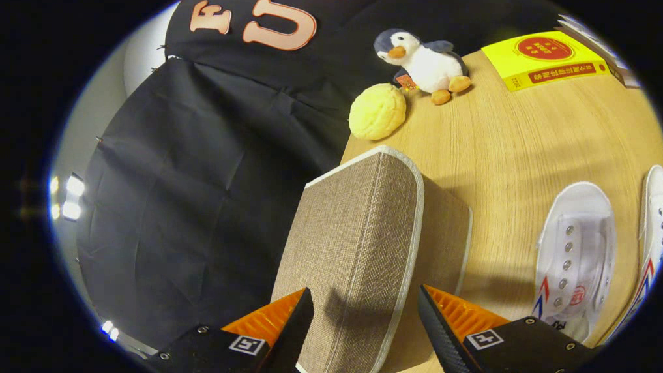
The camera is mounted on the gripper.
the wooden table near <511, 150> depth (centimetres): 22
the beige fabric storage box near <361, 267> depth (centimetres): 14
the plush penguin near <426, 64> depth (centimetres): 34
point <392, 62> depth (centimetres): 38
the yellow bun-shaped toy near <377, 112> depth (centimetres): 46
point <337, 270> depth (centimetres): 16
